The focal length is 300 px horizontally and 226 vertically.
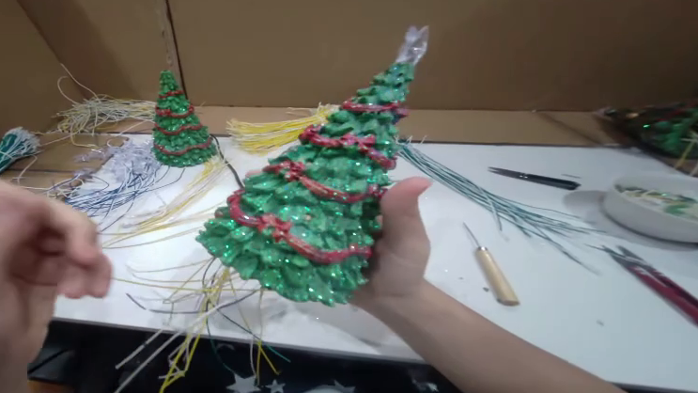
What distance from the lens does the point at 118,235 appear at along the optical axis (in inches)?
10.57

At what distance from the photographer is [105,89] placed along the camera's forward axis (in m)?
0.504

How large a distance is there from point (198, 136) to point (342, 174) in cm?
32.6

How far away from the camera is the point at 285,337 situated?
24.5 centimetres

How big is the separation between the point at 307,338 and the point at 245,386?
158 millimetres

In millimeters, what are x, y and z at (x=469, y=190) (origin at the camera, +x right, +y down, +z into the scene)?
(142, -11, 474)

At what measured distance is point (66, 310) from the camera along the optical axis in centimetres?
19.4

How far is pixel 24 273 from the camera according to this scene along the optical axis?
9.9 cm

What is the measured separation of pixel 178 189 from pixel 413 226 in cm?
31.0

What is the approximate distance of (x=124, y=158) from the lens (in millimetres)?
380

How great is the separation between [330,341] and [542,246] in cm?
27.3

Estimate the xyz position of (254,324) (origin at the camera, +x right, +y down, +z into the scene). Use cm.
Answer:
(-7.0, 13.0, 22.3)

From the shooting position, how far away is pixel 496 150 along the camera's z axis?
1.981ft

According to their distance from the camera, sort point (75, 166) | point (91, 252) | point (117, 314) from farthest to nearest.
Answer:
1. point (75, 166)
2. point (117, 314)
3. point (91, 252)

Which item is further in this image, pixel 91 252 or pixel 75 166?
pixel 75 166

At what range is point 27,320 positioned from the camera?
0.099 meters

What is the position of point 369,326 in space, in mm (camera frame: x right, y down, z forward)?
(13, 140, 271)

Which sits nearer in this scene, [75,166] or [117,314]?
[117,314]

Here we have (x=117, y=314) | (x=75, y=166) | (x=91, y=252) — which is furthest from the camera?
(x=75, y=166)

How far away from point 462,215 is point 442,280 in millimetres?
125

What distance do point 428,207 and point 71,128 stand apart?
24.69 inches

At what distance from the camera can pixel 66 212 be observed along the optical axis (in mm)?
99
